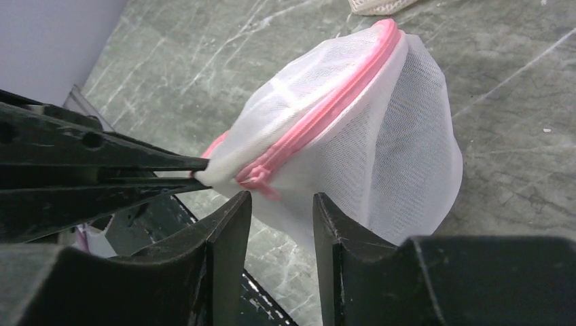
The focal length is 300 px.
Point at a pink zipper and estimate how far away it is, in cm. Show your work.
Location: (255, 176)
Edge pixels: (256, 189), (399, 32)
Size in the image = sqrt((399 - 256)**2 + (189 - 32)**2) = 212 px
True size ~ 10.6 cm
Depth = focal length * true size / size in the image = 300 * 10.6 / 212 = 15.0 cm
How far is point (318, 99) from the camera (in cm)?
13.4
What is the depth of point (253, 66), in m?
0.379
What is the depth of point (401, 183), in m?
0.170
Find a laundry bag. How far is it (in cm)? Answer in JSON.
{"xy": [341, 132], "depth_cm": 13.5}
